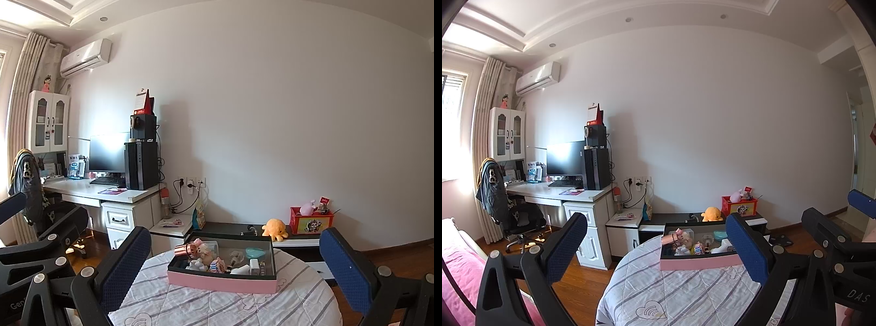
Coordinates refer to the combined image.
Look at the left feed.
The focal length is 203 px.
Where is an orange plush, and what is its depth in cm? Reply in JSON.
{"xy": [273, 228], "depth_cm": 139.3}
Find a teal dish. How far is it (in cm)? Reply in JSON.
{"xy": [255, 254], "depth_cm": 58.2}
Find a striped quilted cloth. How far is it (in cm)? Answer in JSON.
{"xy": [231, 323], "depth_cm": 33.5}
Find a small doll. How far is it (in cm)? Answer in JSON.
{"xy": [204, 251], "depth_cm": 53.9}
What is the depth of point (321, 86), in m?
1.53
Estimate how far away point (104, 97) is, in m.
1.74
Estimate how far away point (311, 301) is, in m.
0.39
